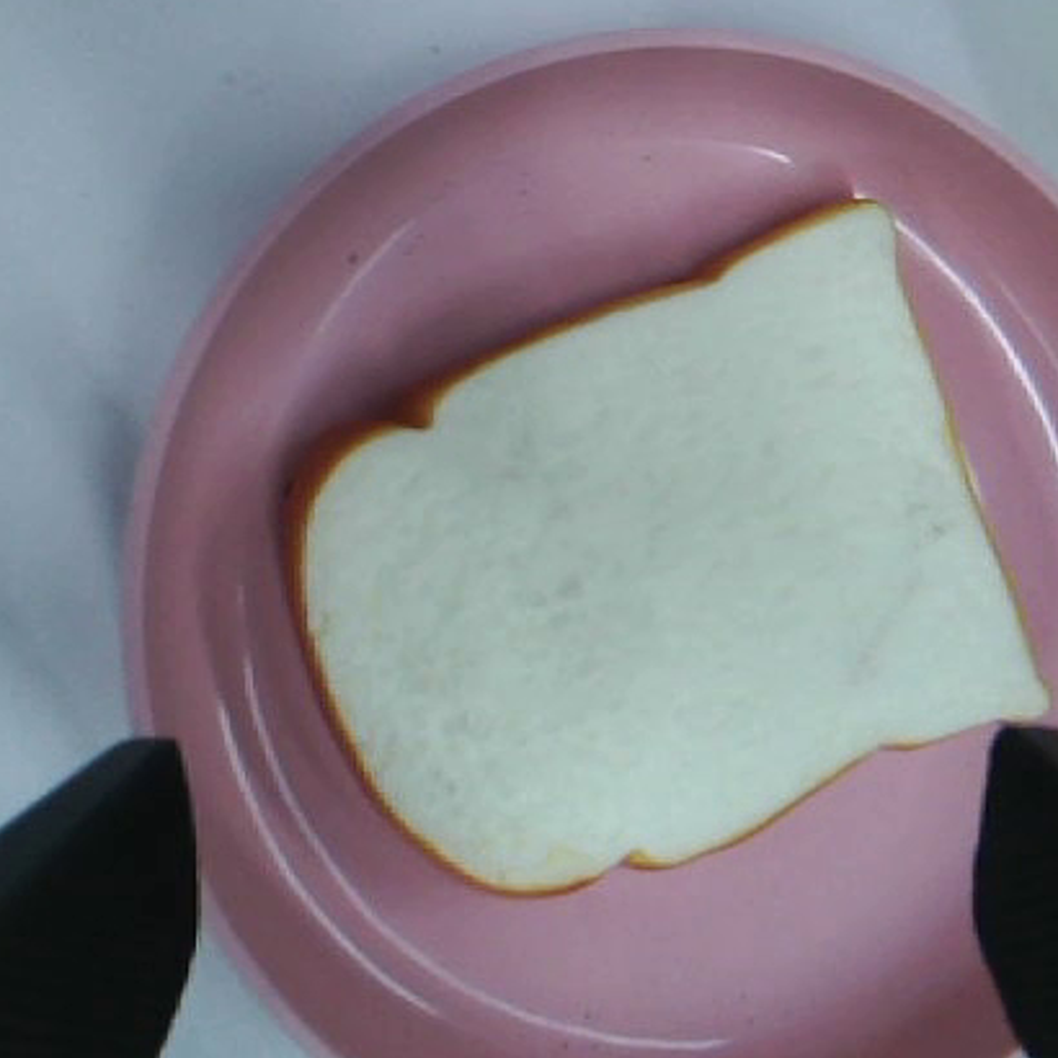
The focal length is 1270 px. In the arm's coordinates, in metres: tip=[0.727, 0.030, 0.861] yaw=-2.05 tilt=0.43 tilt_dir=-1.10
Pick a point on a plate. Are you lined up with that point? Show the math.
Plate: at (780, 997)
Going straight down, the gripper lands at: (416, 661)
Error right in the image ≈ 0.077 m
Error up in the image ≈ -0.073 m
Image right, in the arm's axes = (cos(yaw), sin(yaw)) = (cos(-2.05), sin(-2.05)) = (-0.461, -0.887)
Image up, in the arm's axes = (-sin(yaw), cos(yaw)) = (0.887, -0.461)
Move = error right × image right + error up × image up = 0.077 × (-0.461, -0.887) + (-0.073) × (0.887, -0.461) = (-0.100, -0.035) m
New position = tip + move = (0.727, 0.030) + (-0.100, -0.035) = (0.627, -0.005) m
Distance to move = √((-0.100)² + (-0.035)²) = 0.106 m
Lined up (within 0.02 m)? 0.106 ≥ 0.02, so no
